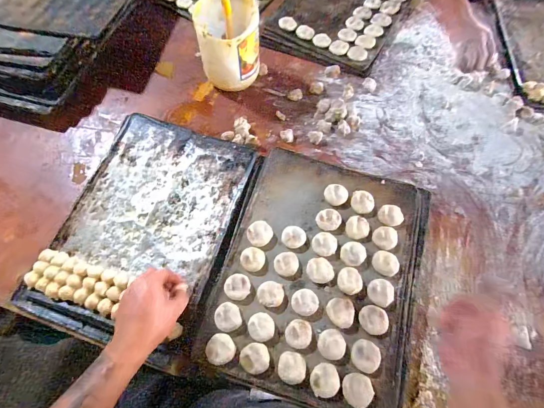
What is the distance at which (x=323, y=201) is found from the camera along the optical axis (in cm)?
62.8

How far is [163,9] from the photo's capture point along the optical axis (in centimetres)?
81.5

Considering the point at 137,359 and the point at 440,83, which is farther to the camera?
the point at 440,83

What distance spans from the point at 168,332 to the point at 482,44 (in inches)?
37.78

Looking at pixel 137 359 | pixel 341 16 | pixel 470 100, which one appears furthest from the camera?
pixel 341 16

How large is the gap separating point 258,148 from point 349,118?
0.779ft

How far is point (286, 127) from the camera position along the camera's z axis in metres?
0.715

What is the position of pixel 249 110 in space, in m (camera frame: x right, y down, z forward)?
(-0.060, -0.242, 0.737)

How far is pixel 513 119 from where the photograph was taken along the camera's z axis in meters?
0.707

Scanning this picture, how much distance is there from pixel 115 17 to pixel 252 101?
1.316ft

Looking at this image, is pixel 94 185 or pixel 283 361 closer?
pixel 283 361

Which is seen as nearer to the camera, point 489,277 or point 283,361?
point 283,361

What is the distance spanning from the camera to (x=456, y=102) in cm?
74.1

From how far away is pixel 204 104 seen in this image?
739 mm

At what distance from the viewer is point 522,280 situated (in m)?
0.582

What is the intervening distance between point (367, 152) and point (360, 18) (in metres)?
0.428

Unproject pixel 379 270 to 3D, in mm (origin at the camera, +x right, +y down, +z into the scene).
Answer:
(201, 125, 544)

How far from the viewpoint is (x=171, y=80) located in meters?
0.756

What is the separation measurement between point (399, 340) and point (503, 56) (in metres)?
0.811

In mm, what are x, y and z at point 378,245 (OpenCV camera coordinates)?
(207, 81, 563)

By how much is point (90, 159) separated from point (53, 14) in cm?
37.9

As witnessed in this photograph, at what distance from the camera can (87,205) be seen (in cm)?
60.1

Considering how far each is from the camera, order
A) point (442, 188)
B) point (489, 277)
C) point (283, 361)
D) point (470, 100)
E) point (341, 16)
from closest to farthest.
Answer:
point (283, 361), point (489, 277), point (442, 188), point (470, 100), point (341, 16)
